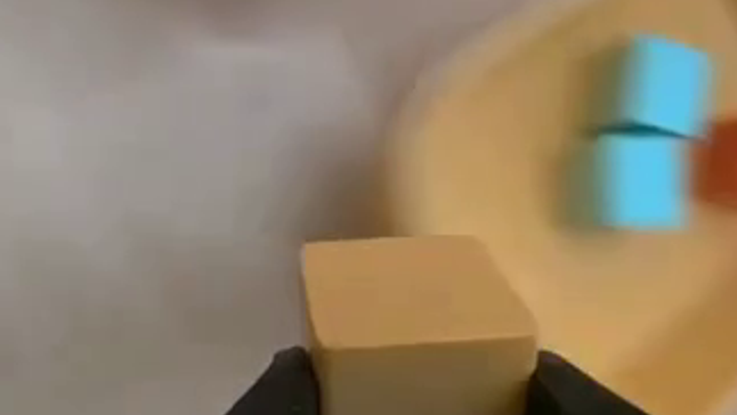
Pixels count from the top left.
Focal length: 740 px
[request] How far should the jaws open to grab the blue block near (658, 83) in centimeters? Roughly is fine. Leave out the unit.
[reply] 3
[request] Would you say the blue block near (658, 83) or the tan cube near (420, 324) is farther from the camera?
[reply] blue block
